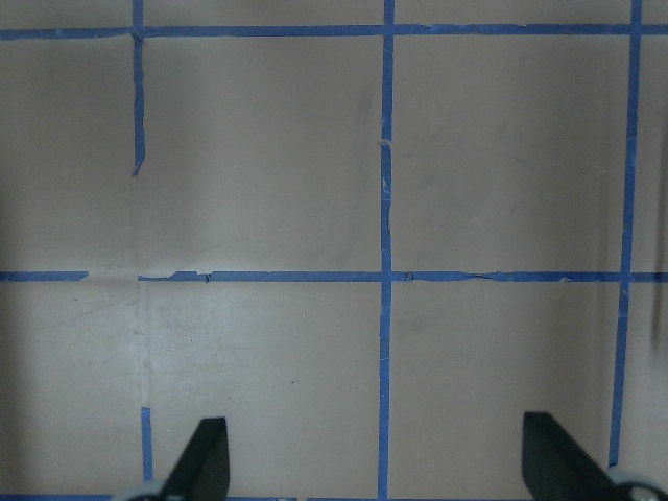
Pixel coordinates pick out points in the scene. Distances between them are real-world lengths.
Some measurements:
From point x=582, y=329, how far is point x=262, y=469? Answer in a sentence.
From point x=582, y=329 to point x=262, y=469 it is 0.358 metres.

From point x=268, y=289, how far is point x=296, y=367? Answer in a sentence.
From point x=268, y=289 to point x=296, y=367 it is 0.085 metres.

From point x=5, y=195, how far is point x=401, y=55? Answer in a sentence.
From point x=5, y=195 to point x=401, y=55 it is 0.415 metres.

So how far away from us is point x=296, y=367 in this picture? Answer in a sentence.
The estimated depth of point x=296, y=367 from the camera is 0.492 metres.

